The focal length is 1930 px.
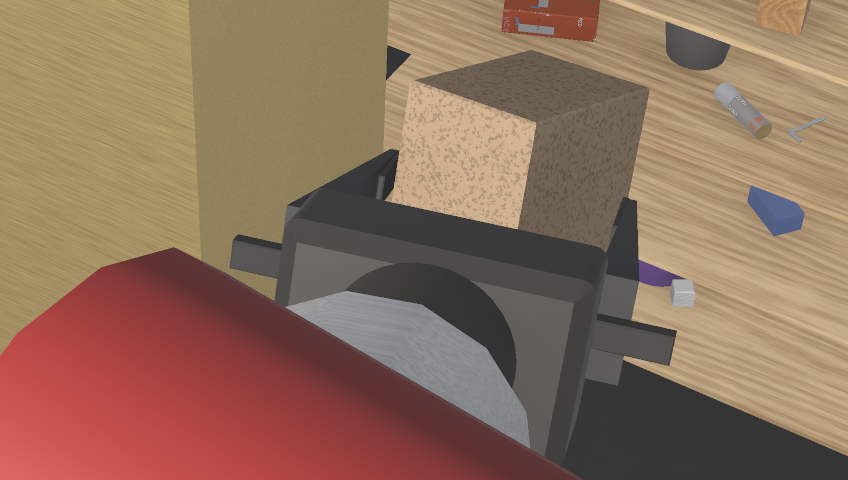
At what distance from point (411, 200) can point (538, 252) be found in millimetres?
129

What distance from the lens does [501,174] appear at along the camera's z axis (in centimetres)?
60.4

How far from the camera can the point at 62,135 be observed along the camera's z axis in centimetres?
153.1

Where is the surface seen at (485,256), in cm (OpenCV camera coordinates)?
(1.6, 0.4, 49.5)

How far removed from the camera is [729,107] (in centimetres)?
175.1

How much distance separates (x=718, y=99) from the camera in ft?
5.787

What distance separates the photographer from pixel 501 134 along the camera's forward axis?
0.601 meters

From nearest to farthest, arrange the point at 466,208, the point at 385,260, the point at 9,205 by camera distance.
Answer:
the point at 385,260
the point at 466,208
the point at 9,205

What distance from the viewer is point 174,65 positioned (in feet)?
4.641

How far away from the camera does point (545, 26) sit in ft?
5.981

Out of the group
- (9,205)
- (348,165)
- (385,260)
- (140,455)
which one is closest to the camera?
(140,455)

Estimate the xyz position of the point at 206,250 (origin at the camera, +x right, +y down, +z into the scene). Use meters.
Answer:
(-0.174, 0.008, 1.541)

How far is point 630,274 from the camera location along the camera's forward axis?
0.532 m

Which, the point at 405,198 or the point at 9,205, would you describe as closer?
the point at 405,198

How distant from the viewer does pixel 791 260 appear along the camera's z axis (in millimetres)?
1821

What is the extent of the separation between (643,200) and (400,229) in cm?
138.8

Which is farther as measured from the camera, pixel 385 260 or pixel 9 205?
pixel 9 205

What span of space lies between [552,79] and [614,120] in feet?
0.082

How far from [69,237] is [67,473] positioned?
1.284 meters

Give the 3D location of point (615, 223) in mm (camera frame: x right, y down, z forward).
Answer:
(60, -5, 600)

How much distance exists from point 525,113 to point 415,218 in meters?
0.100

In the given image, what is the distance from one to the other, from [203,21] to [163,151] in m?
0.129

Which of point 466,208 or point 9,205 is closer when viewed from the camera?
point 466,208
